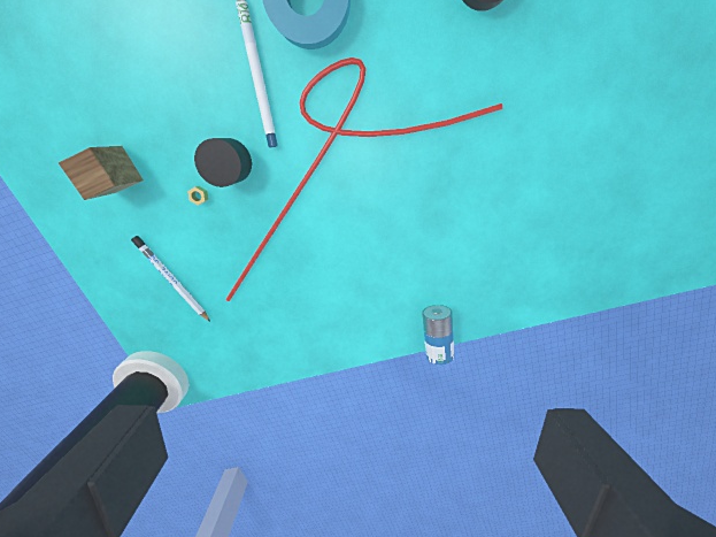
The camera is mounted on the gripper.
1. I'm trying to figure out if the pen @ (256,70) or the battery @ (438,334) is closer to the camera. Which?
pen
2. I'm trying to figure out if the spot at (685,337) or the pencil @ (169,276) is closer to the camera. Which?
pencil @ (169,276)
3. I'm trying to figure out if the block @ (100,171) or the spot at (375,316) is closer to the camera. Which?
block @ (100,171)
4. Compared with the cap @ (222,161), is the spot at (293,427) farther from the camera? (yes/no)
yes
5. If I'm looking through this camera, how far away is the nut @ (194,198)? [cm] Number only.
33.6
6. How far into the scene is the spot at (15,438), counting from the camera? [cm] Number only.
140.7
